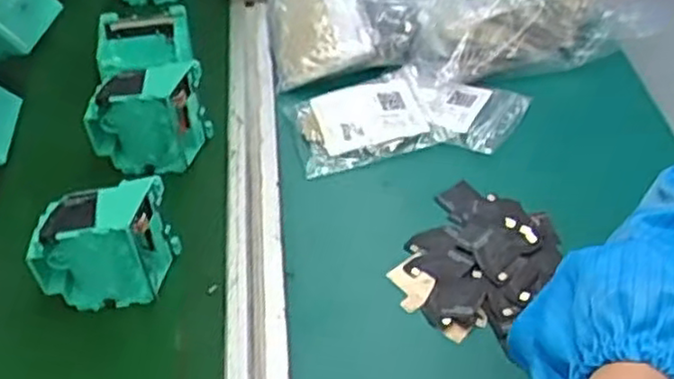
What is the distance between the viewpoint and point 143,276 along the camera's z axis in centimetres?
45.2

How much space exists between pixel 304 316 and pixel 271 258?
49mm

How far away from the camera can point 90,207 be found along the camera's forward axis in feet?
1.40

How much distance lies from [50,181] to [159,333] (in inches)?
6.20

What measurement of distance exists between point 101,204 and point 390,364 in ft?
0.64

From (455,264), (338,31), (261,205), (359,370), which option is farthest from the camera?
(338,31)

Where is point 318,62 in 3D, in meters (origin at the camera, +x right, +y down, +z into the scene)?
(-0.015, -0.102, 0.584)

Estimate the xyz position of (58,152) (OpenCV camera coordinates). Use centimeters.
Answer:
(-21.2, -2.8, 54.8)

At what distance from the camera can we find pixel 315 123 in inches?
21.64

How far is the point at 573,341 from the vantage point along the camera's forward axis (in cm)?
30.5

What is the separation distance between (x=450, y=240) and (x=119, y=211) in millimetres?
213

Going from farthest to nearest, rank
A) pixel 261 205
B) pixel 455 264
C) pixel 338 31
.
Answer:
pixel 338 31
pixel 261 205
pixel 455 264

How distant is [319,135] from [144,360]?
204mm

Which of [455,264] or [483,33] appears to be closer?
[455,264]

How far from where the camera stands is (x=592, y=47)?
60.3cm

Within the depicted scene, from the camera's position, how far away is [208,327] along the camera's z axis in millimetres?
459

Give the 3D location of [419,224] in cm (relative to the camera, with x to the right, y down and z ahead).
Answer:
(5.6, 2.4, 49.3)

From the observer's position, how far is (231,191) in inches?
20.89

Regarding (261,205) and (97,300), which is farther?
(261,205)

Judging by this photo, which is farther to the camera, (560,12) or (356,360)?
(560,12)

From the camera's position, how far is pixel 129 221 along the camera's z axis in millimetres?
419

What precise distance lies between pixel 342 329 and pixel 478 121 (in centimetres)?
20.9

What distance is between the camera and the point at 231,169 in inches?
21.25
